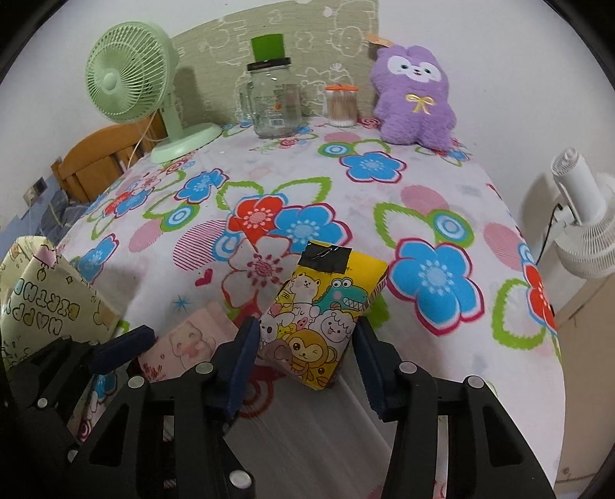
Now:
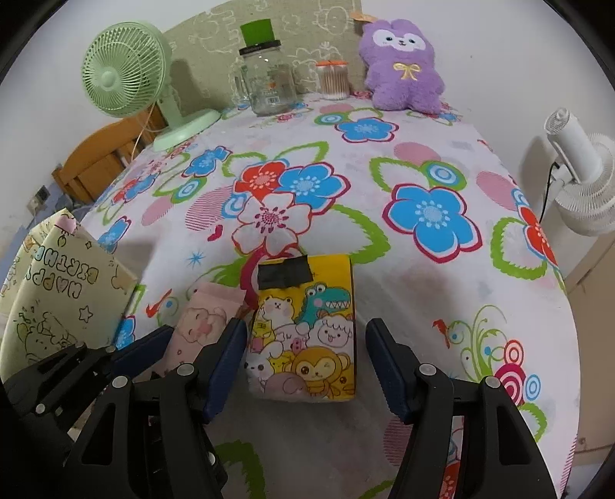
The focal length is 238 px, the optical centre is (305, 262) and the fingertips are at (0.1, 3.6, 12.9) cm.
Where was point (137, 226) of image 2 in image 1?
[124, 250]
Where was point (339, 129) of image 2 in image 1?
[344, 164]
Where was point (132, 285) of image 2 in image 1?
[114, 321]
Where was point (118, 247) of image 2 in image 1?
[103, 270]
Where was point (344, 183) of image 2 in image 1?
[345, 232]
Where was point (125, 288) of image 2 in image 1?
[108, 325]
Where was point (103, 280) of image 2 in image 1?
[85, 316]
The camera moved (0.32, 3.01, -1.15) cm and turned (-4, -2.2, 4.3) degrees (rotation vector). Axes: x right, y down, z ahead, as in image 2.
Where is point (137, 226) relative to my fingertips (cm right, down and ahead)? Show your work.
Match in image 1: (124, 250)
Lens distortion: too large to triangulate
Estimated depth ≈ 23.0 cm
Right of the camera ≈ -20.1 cm
Down from the camera ≈ -4.4 cm
From the fingertips = (right, down, depth) - fingertips = (-20.1, -4.4, 23.0) - (0.1, 3.6, 12.9) = (-20.2, -8.0, 10.1) cm
Would the fingertips close on that exact spot? no
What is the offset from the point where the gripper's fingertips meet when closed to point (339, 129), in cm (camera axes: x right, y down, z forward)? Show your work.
Match in image 1: (344, 164)
Lens distortion: too large to triangulate
Estimated depth ≈ 27.0 cm
Right of the camera ≈ 4.5 cm
Down from the camera ≈ -17.2 cm
From the fingertips = (right, down, depth) - fingertips = (4.5, -17.2, 27.0) - (0.1, 3.6, 12.9) = (4.4, -20.8, 14.1) cm
Would the fingertips close on that exact spot? no
